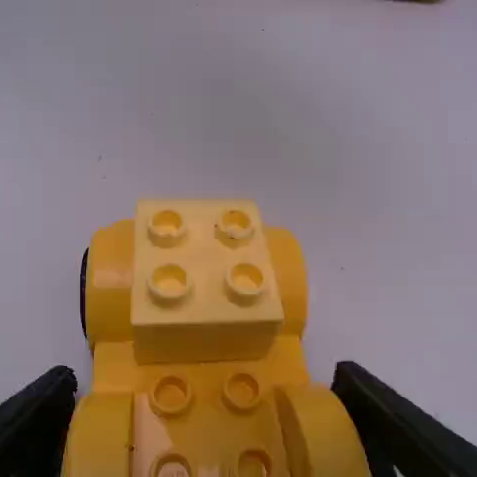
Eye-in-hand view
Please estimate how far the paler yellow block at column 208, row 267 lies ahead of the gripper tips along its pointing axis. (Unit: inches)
Approximately 0.3 inches.
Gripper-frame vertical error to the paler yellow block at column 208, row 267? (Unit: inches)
1.1 inches up.
